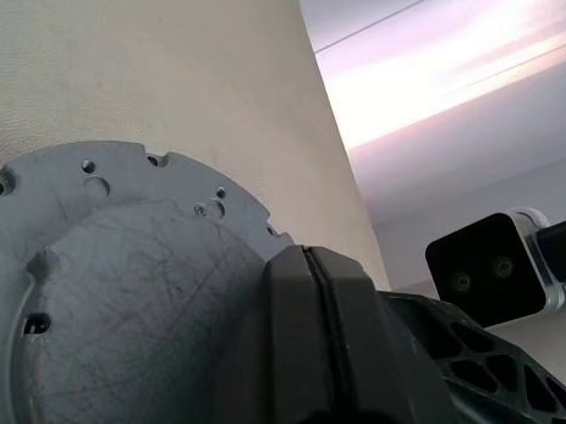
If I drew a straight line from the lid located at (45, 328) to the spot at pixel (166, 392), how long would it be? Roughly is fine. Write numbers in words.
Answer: Twenty-three millimetres
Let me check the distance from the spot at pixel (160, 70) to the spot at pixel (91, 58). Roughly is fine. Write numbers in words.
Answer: Sixty millimetres
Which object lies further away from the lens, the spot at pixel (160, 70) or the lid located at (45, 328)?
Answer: The spot at pixel (160, 70)
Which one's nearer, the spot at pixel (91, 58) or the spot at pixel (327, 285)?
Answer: The spot at pixel (327, 285)
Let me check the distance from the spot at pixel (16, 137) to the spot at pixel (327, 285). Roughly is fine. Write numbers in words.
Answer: One hundred fifteen millimetres
